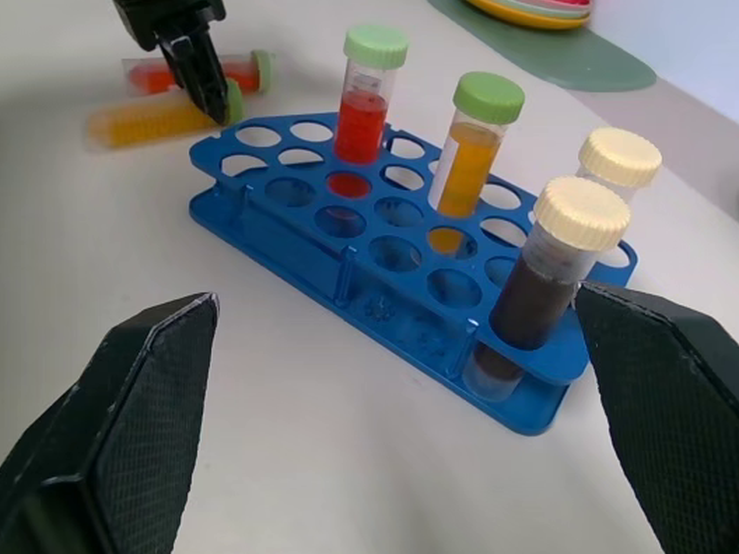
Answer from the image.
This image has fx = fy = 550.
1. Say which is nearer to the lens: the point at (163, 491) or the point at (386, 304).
point at (163, 491)
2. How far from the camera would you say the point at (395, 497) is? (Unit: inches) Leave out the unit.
9.4
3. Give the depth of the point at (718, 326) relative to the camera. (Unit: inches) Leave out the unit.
3.0
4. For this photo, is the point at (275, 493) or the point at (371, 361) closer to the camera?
point at (275, 493)
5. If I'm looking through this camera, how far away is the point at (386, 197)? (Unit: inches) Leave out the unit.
12.2
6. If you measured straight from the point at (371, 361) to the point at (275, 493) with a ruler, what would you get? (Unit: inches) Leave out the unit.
3.4
